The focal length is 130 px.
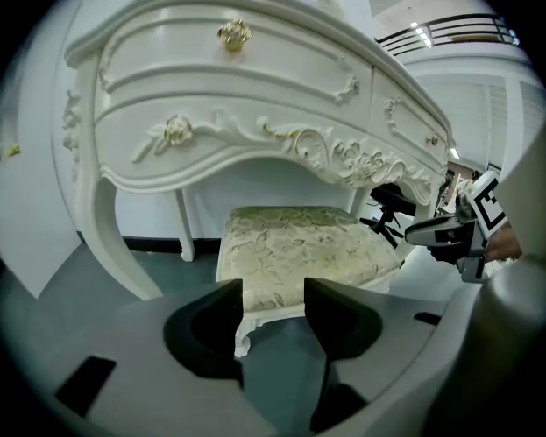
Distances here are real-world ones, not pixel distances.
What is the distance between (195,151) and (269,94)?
0.099 metres

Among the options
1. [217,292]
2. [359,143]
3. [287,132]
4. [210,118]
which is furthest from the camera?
[359,143]

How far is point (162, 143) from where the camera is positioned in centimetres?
9.7

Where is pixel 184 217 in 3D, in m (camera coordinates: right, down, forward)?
(-0.383, -0.002, 0.514)

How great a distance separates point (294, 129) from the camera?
132 millimetres

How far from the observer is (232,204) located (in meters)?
0.615

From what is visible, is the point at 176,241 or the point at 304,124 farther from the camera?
the point at 176,241

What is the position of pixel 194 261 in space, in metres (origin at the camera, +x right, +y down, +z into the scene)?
(-0.424, 0.234, 0.640)

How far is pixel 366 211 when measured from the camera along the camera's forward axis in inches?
39.54

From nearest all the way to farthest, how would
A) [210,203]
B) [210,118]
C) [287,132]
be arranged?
1. [210,118]
2. [287,132]
3. [210,203]

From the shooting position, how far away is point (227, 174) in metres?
0.541

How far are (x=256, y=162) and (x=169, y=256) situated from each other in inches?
27.20

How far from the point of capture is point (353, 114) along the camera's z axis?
0.465 ft

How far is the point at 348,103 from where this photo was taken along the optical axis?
0.132 meters

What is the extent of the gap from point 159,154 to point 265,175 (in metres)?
0.503

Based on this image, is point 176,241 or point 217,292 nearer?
point 217,292

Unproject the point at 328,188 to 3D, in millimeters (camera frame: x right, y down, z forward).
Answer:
(301, -162, 681)

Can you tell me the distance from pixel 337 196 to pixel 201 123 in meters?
0.767

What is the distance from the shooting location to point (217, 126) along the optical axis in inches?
4.24

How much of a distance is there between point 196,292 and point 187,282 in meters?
0.650

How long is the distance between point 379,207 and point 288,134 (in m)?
1.234

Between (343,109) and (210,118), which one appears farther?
(343,109)

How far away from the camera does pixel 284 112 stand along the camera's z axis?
123 mm
